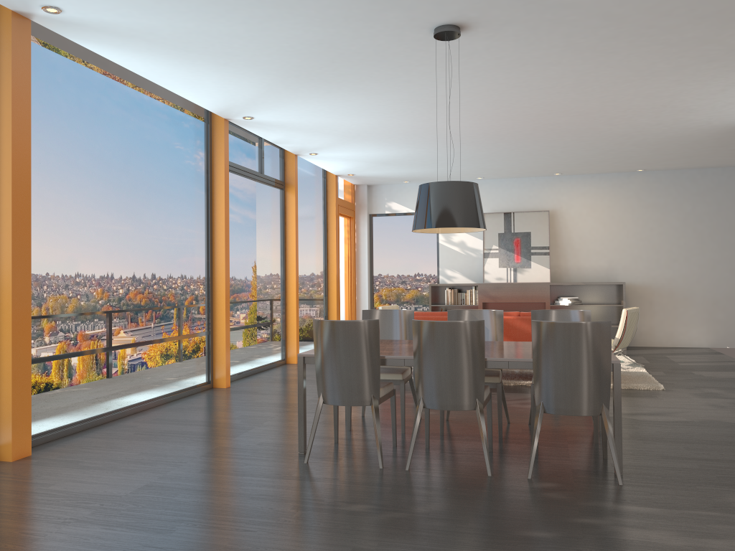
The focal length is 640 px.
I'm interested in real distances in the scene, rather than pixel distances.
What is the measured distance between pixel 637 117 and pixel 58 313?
6.59 metres

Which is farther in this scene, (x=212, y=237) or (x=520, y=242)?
(x=520, y=242)

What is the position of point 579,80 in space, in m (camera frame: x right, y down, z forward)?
(2.06, -1.84, 6.17)

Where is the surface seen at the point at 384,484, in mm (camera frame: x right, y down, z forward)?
(101, 1288, 3818)

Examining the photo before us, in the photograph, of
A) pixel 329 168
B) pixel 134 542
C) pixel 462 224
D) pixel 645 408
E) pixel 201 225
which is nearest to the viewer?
pixel 134 542

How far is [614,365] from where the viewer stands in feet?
13.0

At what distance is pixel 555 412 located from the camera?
3945 millimetres

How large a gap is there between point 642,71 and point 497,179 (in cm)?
621

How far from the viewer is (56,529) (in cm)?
318

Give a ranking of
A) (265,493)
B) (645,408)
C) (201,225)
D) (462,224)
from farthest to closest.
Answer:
(201,225) > (645,408) > (462,224) > (265,493)

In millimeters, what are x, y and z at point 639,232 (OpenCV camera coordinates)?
(4898, -681, 11446)

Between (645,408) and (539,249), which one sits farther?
(539,249)

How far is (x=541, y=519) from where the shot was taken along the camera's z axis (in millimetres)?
3245

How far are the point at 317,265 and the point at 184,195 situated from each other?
4.32m

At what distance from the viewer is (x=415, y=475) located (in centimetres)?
400

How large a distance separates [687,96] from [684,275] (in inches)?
211

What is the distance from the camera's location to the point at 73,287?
527 cm

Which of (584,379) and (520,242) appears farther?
(520,242)

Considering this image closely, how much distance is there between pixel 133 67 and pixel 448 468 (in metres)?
4.32

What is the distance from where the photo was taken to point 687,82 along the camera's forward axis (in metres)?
6.28

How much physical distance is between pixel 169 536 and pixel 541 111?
601 centimetres

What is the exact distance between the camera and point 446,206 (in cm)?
461

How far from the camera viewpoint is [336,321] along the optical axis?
421cm
